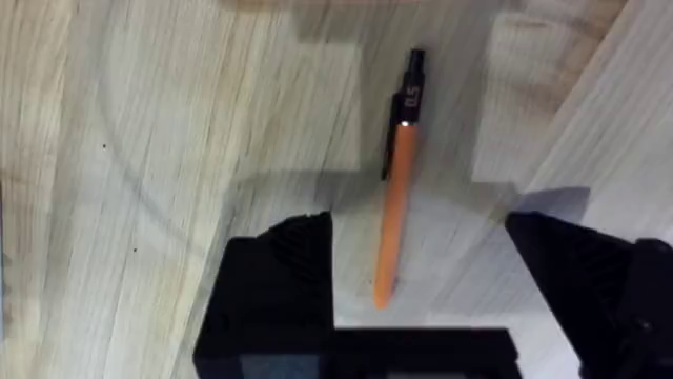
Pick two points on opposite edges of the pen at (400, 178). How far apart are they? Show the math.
Physical size ≈ 1.5 cm
Opposite edges: (382, 176), (411, 180)
Size in pixels = √((411 - 382)² + (180 - 176)²) = 29 px
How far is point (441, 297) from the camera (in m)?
0.23
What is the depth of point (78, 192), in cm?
21.2
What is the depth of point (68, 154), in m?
0.20
